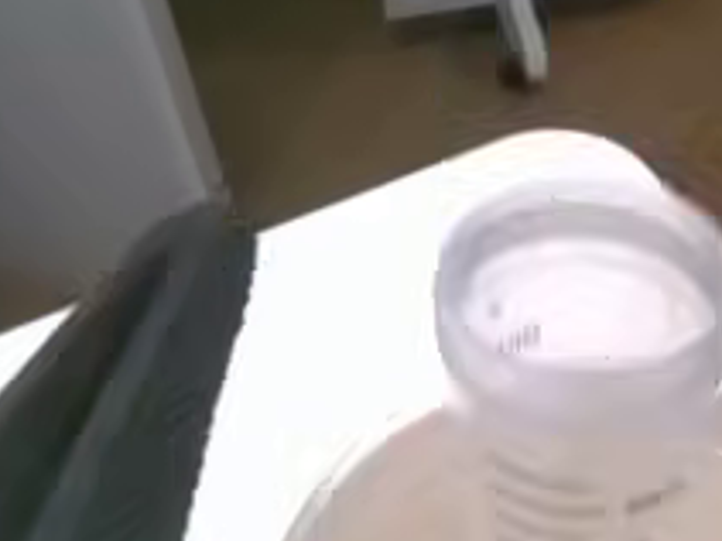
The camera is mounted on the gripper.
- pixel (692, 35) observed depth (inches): 53.1
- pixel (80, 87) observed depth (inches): 36.8
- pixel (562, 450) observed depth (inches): 4.3
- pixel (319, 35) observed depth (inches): 56.7
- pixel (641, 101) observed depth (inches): 50.7
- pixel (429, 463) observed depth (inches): 5.1
